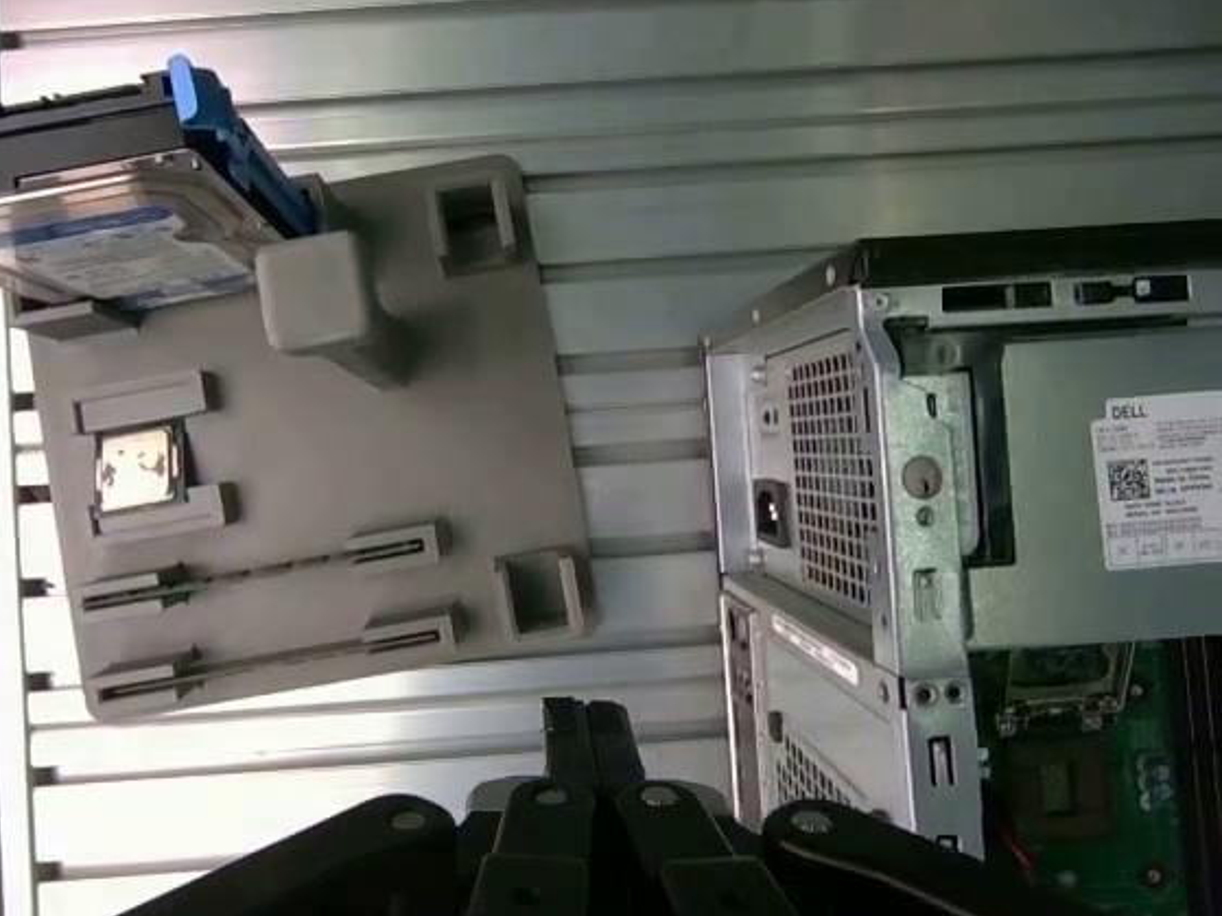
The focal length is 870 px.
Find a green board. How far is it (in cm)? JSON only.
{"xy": [1122, 868], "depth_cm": 34.7}
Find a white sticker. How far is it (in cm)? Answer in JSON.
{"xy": [1157, 442], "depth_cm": 21.4}
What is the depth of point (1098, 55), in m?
0.382
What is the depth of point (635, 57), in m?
0.378
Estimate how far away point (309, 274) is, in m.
0.227
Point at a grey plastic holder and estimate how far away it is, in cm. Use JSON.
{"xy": [451, 458], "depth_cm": 36.4}
